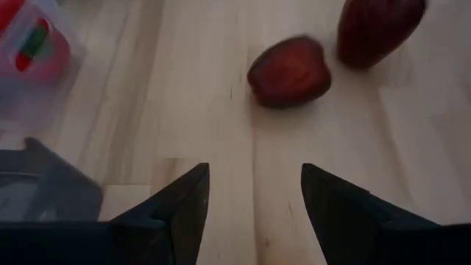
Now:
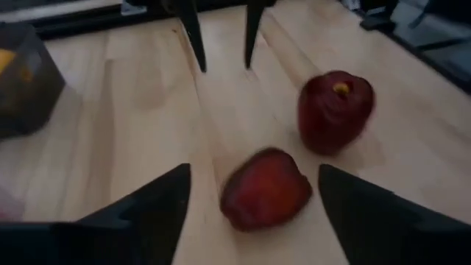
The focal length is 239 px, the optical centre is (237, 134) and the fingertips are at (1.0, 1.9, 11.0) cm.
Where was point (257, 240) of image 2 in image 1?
[270, 117]
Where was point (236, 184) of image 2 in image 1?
[266, 58]
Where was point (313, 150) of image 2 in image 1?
[345, 62]
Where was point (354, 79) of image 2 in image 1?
out of view
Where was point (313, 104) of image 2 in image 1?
[359, 3]
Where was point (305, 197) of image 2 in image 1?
[324, 86]
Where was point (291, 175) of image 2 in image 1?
[316, 61]
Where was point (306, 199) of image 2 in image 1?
[324, 89]
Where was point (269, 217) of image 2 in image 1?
[288, 90]
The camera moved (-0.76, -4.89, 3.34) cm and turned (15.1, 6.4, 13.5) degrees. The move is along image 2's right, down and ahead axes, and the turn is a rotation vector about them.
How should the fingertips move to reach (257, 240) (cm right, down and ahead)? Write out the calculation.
Same point in image 1: (270, 117)
Lens distortion: small
Without the rotation = (270, 117) rotated by (-15.1, -6.4, -13.5) degrees = (246, 176)
Disparity in y = 176 - 240 = -64 px
Pixels from centre = 176 - 134 = 42 px
Depth = (focal length × move down - pixels from centre × move ahead) / disparity = (239 × (-4.89) - 42 × 3.34) / (-64) = (-1168.71 - 140.28) / (-64) = -1308.99 / (-64) = 20.5 cm
Right of the camera = (x - centre x) × depth / focal length = (257 - 237) × 20.5 / 239 = 1.7 cm
Down from the camera = (y - centre y) × depth / focal length = (240 - 134) × 20.5 / 239 = 9.1 cm
From the fingertips = (right, down, depth) - fingertips = (1.7, 9.1, 20.5) - (1.0, 1.9, 11.0) = (0.7, 7.2, 9.5) cm
Between the fingers? no
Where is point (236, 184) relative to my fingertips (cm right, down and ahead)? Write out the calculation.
Same point in image 1: (266, 58)
Lens distortion: small
Without the rotation = (266, 58) rotated by (-15.1, -6.4, -13.5) degrees = (228, 122)
Disparity in y = 122 - 184 = -62 px
Pixels from centre = 122 - 134 = -12 px
Depth = (focal length × move down - pixels from centre × move ahead) / disparity = (239 × (-4.89) - (-12) × 3.34) / (-62) = (-1168.71 - (-40.08)) / (-62) = -1128.63 / (-62) = 18.2 cm
Right of the camera = (x - centre x) × depth / focal length = (236 - 237) × 18.2 / 239 = -0.1 cm
Down from the camera = (y - centre y) × depth / focal length = (184 - 134) × 18.2 / 239 = 3.8 cm
From the fingertips = (right, down, depth) - fingertips = (-0.1, 3.8, 18.2) - (1.0, 1.9, 11.0) = (-1.1, 1.9, 7.2) cm
Between the fingers? no
